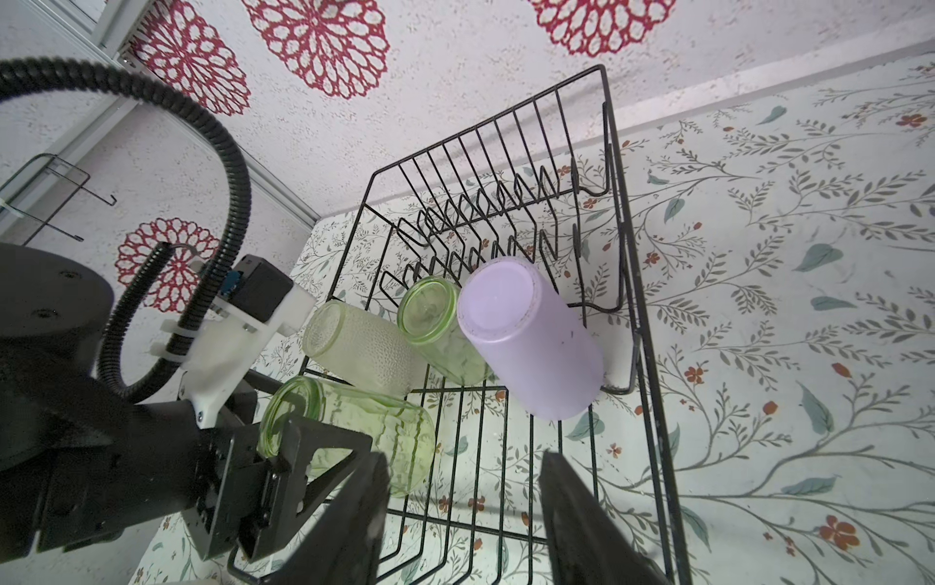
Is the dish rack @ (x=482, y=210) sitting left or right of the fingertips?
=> Right.
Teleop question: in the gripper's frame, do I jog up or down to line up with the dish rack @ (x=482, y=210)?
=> Down.
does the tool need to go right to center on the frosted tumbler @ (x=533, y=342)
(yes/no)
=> Yes.
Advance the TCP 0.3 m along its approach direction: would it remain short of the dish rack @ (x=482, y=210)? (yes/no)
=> Yes.
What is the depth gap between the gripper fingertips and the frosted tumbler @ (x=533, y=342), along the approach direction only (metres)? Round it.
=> 0.10 m.
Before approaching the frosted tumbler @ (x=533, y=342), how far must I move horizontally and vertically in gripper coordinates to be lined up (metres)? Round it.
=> 0.04 m to the right, 0.03 m down.
